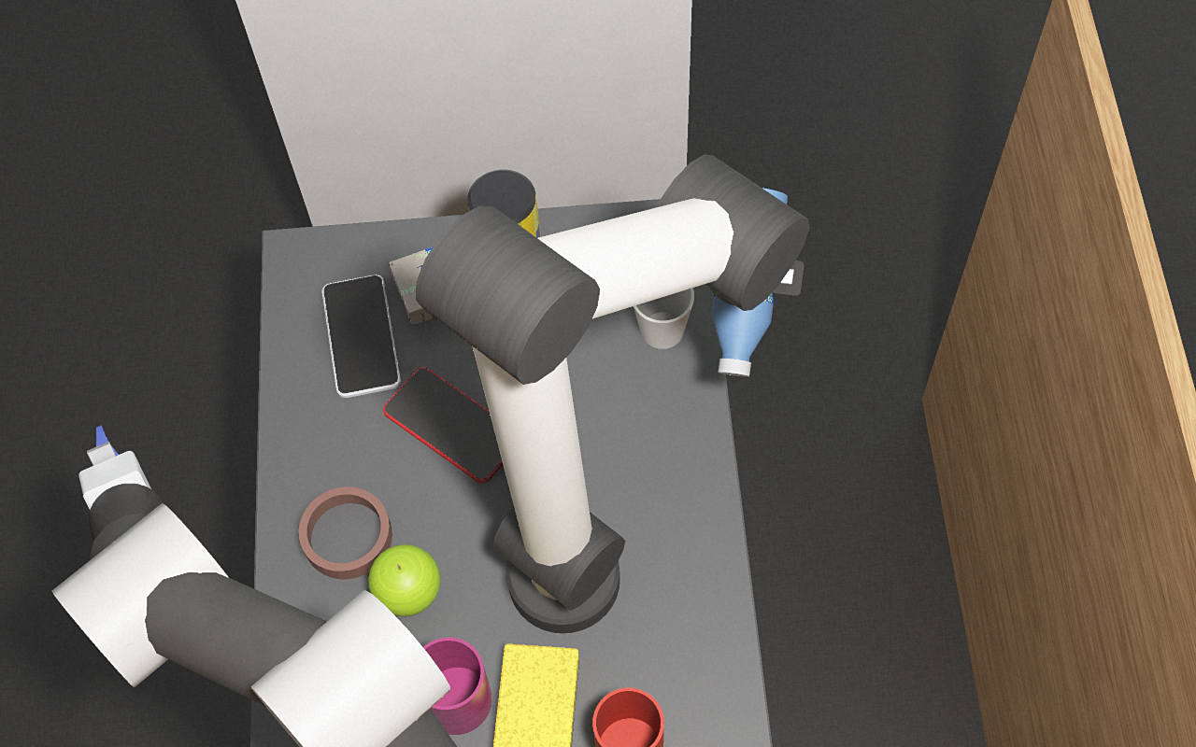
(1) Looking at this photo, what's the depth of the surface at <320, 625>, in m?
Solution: Estimated at 1.23 m.
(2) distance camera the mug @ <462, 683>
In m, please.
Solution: That's 1.61 m.
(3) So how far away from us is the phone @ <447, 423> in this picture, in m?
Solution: 1.74 m from the camera.
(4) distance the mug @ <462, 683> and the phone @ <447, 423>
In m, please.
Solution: Around 0.29 m, point to point.
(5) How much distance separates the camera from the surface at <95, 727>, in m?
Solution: Estimated at 2.23 m.
